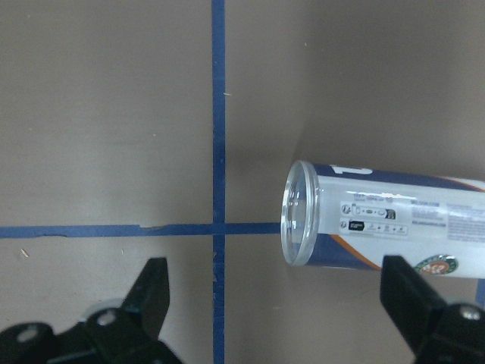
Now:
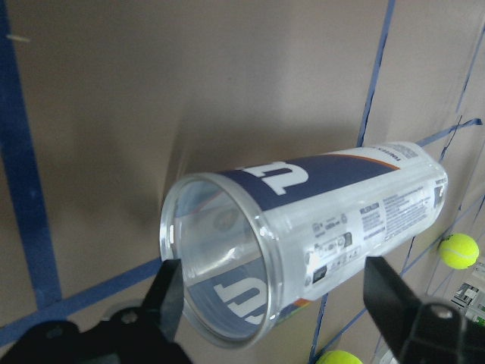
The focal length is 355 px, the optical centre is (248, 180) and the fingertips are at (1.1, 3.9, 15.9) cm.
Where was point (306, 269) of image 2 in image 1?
[342, 216]
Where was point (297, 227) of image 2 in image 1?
[340, 189]
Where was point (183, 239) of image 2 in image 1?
[297, 206]
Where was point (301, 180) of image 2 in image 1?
[363, 172]
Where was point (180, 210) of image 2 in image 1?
[297, 187]
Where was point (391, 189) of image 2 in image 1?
[462, 200]
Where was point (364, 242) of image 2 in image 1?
[412, 224]
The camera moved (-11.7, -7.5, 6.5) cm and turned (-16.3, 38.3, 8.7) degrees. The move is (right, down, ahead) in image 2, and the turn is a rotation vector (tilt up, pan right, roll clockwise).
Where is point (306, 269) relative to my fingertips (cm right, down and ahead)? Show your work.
Same point in image 1: (342, 216)
Lens distortion: small
With the camera's turn undone = (342, 216) rotated by (16.3, -38.3, -8.7) degrees = (89, 114)
Shift in x = 89 − 306 = -217 px
Pixels from centre = 89 − 248 = -159 px
Depth = (focal length × move right − pixels from centre × move ahead) ÷ shift = (355 × (-11.7) − (-159) × 6.5) ÷ (-217) = (-4153.5 − (-1033.5)) ÷ (-217) = -3120 ÷ (-217) = 14.4 cm
Right of the camera = (x − centre x) × depth ÷ focal length = (306 − 248) × 14.4 ÷ 355 = 2.4 cm
Down from the camera = (y − centre y) × depth ÷ focal length = (269 − 180) × 14.4 ÷ 355 = 3.6 cm
From the fingertips = (right, down, depth) − fingertips = (2.4, 3.6, 14.4) − (1.1, 3.9, 15.9) = (1.3, -0.3, -1.5) cm
Would closing now pinch that exact spot? yes
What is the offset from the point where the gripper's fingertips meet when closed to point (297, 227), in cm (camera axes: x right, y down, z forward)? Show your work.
Same point in image 1: (340, 189)
Lens distortion: small
With the camera's turn undone = (340, 189) rotated by (16.3, -38.3, -8.7) degrees = (81, 84)
Shift in x = 81 − 297 = -216 px
Pixels from centre = 81 − 248 = -167 px
Depth = (focal length × move right − pixels from centre × move ahead) ÷ shift = (355 × (-11.7) − (-167) × 6.5) ÷ (-216) = (-4153.5 − (-1085.5)) ÷ (-216) = -3068 ÷ (-216) = 14.2 cm
Right of the camera = (x − centre x) × depth ÷ focal length = (297 − 248) × 14.2 ÷ 355 = 2.0 cm
Down from the camera = (y − centre y) × depth ÷ focal length = (227 − 180) × 14.2 ÷ 355 = 1.9 cm
From the fingertips = (right, down, depth) − fingertips = (2.0, 1.9, 14.2) − (1.1, 3.9, 15.9) = (0.9, -2.0, -1.7) cm
Would closing now pinch that exact spot? no
